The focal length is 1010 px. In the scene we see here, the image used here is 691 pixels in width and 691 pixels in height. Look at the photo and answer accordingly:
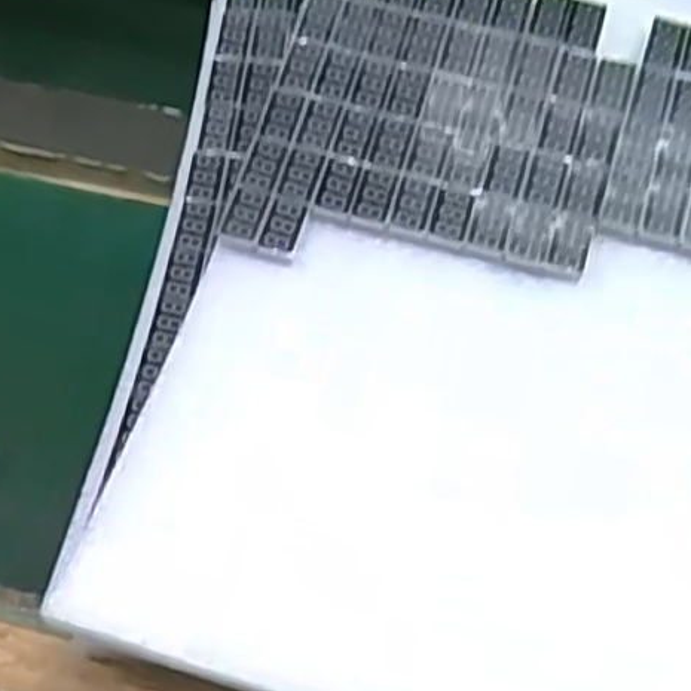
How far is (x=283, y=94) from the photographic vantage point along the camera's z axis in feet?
1.359

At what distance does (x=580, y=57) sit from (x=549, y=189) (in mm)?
61

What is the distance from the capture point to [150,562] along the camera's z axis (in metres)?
0.314

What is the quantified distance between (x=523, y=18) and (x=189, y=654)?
286mm

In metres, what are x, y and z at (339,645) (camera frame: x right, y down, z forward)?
(-0.002, 0.092, 0.308)

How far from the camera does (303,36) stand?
425mm

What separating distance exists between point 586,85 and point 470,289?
0.327ft

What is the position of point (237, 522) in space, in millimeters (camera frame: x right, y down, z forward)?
(-35, 58, 325)

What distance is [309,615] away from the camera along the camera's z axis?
311 mm

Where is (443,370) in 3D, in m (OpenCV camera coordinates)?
(0.035, 0.009, 0.372)

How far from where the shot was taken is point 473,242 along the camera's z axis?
1.293 ft

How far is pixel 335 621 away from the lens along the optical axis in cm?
31.2

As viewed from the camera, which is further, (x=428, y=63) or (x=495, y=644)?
(x=428, y=63)

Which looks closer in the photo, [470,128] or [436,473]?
[436,473]

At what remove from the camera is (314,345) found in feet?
1.213

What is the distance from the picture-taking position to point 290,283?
382mm

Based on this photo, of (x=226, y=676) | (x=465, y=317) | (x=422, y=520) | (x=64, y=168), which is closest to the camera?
(x=226, y=676)

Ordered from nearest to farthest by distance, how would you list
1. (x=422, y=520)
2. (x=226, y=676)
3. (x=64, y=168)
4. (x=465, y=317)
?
(x=226, y=676), (x=422, y=520), (x=465, y=317), (x=64, y=168)

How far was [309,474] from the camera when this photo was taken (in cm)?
34.1

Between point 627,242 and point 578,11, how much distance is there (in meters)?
0.102

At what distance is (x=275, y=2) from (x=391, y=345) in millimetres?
175

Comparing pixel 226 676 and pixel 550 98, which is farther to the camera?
pixel 550 98

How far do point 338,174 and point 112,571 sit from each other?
17.9 cm
